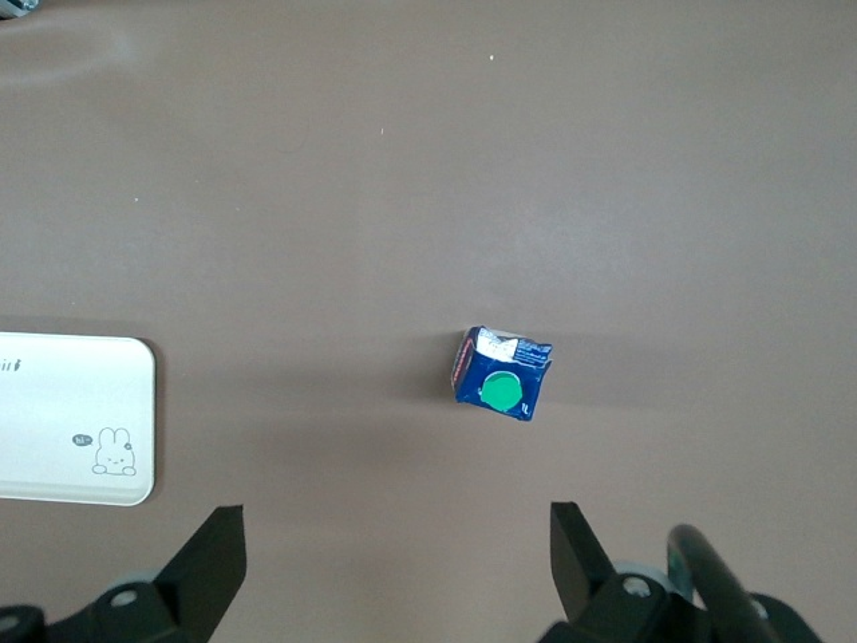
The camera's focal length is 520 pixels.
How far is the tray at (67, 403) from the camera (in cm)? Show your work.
Physical size: about 21.7 cm
Edges: (75, 502), (78, 337)
Size in the image = sqrt((78 - 75)^2 + (502 - 337)^2) = 165 px
Distance from the camera = focal length * physical size / size in the image = 520 * 21.7 / 165 = 68.4 cm
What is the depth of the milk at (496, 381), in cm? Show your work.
Physical size: about 6.6 cm
Edges: (489, 408), (511, 333)
Size in the image = sqrt((511 - 489)^2 + (408 - 333)^2) = 78 px
Distance from the camera = focal length * physical size / size in the image = 520 * 6.6 / 78 = 44.0 cm
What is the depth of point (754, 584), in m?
0.621
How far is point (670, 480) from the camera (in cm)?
62.2
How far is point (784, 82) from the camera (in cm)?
58.9
